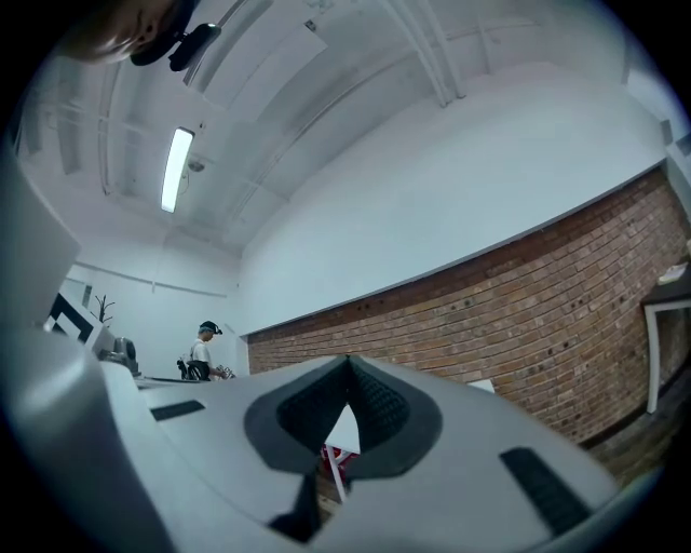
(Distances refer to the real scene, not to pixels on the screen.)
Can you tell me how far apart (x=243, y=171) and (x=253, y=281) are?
1606 mm

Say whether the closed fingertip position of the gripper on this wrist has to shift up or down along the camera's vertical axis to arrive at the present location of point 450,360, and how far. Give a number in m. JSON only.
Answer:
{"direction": "down", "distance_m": 0.437}

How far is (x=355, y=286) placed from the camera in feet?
3.80

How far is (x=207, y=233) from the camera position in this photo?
2.53 metres

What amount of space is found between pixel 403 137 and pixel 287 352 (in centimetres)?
249.2

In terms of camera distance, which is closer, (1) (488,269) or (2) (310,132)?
(1) (488,269)

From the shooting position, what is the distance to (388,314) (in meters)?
1.11

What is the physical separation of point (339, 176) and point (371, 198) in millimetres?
616

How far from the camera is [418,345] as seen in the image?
941 mm

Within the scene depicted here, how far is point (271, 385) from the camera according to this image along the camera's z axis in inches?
2.34

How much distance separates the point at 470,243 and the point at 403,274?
42.2cm

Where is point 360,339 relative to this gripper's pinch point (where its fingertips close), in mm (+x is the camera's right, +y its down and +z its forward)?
(100, 433, 1094)

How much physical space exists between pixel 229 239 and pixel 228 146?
1.83 m

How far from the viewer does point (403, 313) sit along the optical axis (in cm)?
104.8

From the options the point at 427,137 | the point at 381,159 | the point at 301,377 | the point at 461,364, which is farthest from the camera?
the point at 381,159

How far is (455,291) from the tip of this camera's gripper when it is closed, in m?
1.01

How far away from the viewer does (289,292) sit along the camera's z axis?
5.425 ft

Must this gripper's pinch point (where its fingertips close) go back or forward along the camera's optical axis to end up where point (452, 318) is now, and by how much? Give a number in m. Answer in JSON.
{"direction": "forward", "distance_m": 0.748}

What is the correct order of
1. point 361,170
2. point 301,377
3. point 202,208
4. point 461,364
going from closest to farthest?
point 301,377
point 461,364
point 361,170
point 202,208

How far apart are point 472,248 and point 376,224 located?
2.175 feet

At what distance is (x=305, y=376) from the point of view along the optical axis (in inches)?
2.85

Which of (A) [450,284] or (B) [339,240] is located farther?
(B) [339,240]

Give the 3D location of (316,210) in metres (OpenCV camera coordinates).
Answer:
(-0.337, -0.719, 1.681)

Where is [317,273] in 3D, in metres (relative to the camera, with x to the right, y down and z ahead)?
(-0.267, -0.022, 1.437)

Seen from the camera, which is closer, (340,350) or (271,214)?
(340,350)

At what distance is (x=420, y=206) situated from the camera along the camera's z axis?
97.8cm

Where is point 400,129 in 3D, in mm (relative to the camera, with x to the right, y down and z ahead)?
(502, -1422, 1219)
